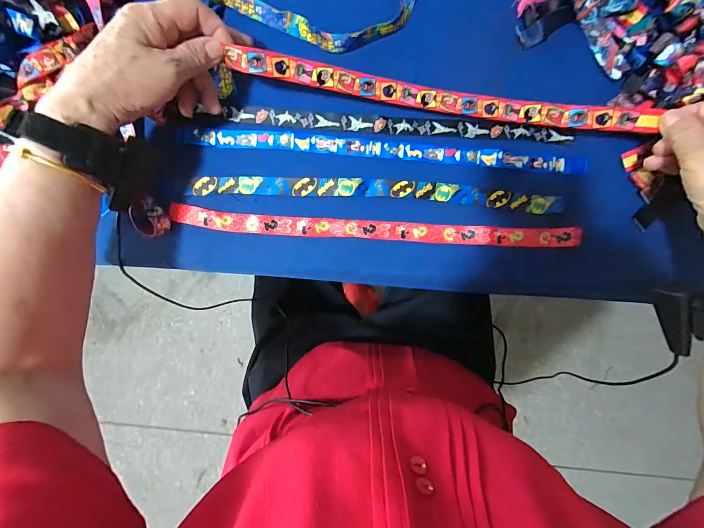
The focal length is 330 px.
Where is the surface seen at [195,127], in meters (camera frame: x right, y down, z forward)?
(-0.170, -0.148, 0.357)

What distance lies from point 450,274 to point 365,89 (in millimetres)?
216

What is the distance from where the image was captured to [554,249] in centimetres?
37.3

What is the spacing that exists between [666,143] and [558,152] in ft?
0.29

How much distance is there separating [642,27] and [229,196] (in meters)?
0.49

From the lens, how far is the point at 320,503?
0.20 metres

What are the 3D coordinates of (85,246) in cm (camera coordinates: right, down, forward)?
(-22.1, -1.5, 27.4)

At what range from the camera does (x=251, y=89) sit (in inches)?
14.15

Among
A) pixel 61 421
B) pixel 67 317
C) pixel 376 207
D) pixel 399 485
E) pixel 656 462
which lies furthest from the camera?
pixel 656 462

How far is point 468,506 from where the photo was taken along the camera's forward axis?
0.21 m

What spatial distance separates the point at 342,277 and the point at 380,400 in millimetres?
138

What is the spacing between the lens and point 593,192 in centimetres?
37.1

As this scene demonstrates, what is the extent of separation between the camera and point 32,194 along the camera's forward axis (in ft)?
0.76

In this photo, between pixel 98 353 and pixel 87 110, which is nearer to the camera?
pixel 87 110

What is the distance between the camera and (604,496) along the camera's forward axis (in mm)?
1094

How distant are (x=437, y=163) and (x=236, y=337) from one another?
3.109ft

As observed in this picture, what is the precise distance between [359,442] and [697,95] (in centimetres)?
47.1

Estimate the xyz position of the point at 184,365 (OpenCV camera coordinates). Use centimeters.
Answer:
(-54.5, 33.0, 107.5)

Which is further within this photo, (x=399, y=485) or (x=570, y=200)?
(x=570, y=200)

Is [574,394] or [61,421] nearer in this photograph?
[61,421]

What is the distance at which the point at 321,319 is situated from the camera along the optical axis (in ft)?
1.79

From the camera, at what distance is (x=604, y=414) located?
3.638 ft

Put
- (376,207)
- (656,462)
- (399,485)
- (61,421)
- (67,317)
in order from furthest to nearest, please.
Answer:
(656,462), (376,207), (67,317), (61,421), (399,485)
